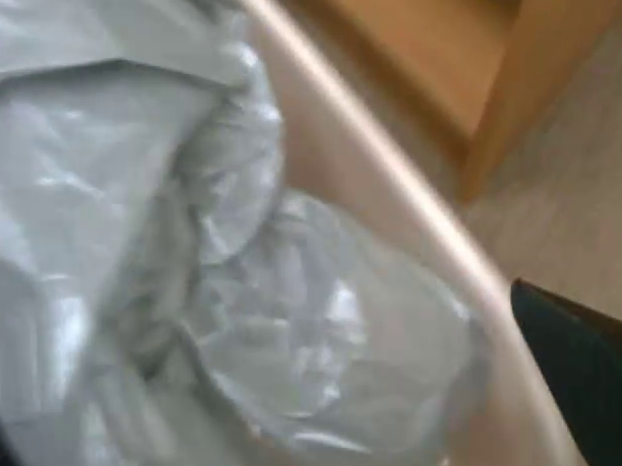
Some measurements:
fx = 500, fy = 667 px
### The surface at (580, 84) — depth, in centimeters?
about 50.6 cm

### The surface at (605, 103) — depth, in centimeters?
about 49.7 cm

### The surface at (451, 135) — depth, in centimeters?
about 42.9 cm

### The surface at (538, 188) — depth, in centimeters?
about 46.9 cm

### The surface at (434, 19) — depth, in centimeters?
about 43.9 cm

